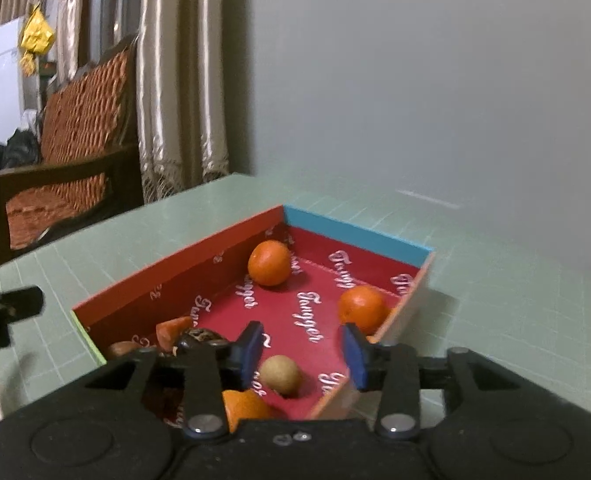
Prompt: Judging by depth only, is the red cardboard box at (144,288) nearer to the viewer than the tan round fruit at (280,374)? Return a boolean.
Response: False

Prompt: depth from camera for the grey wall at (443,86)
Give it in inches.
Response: 16.6

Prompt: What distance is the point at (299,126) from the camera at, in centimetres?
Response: 62.4

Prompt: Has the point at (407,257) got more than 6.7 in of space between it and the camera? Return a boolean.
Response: True

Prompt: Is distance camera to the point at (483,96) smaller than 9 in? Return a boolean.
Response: False

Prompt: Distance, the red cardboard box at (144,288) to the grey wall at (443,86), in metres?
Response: 0.475

